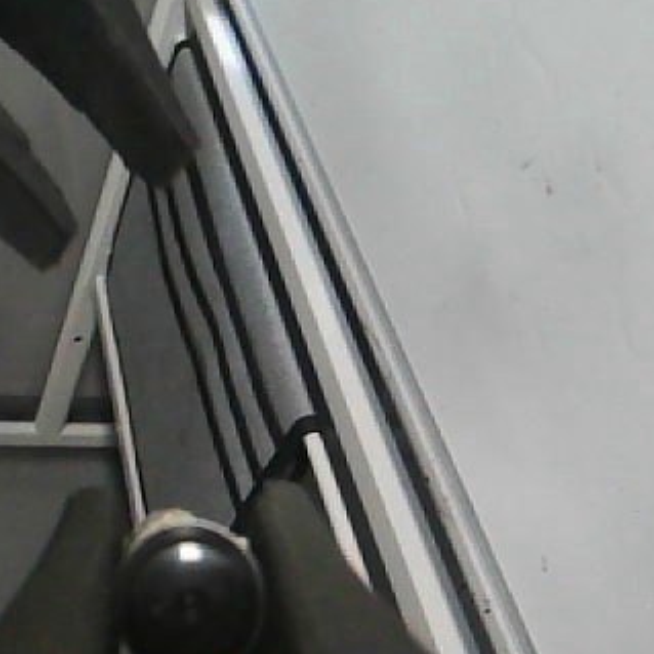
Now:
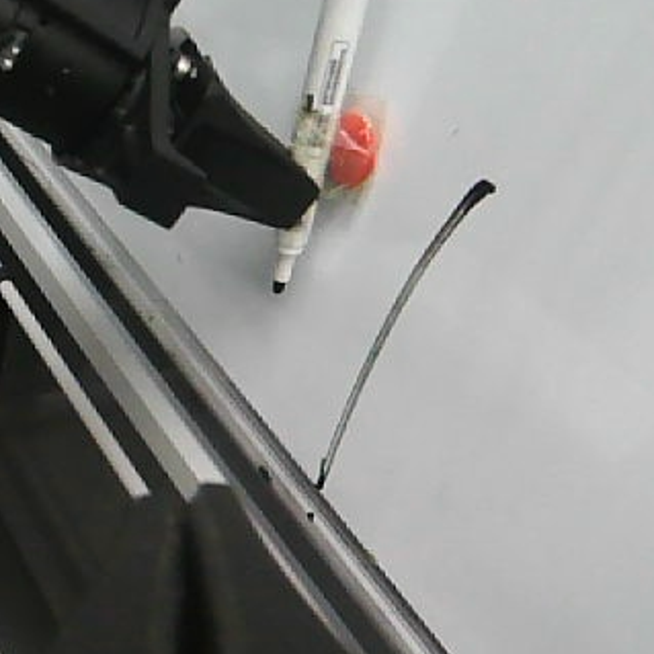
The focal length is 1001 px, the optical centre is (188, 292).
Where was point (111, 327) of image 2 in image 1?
[429, 573]
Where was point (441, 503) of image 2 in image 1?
out of view
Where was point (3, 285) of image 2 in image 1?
[309, 438]
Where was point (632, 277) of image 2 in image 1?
out of view
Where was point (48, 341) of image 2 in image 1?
[347, 530]
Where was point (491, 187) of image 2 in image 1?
out of view
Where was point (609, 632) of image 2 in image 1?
out of view
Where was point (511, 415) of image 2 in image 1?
out of view
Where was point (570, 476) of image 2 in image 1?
out of view
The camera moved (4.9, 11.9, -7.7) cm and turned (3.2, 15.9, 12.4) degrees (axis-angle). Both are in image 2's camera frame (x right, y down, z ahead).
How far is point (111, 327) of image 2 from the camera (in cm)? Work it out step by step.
Match in image 1: (429, 573)
Lens distortion: small
Corrected for the turn = (429, 573) rotated by (-3.2, -15.9, -12.4) degrees = (210, 595)
Disparity in y = 595 - 327 = 268 px
Pixels from centre = 595 - 292 = 303 px
Depth = (focal length × move down - pixels from centre × move ahead) / disparity = (1001 × 11.9 - 303 × (-7.7)) / 268 = (11911.9 - (-2333.1)) / 268 = 14245 / 268 = 53.2 cm
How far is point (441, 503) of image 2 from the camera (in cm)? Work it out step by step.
Match in image 1: out of view, so can't triangulate
Estimated depth ≈ 36.2 cm
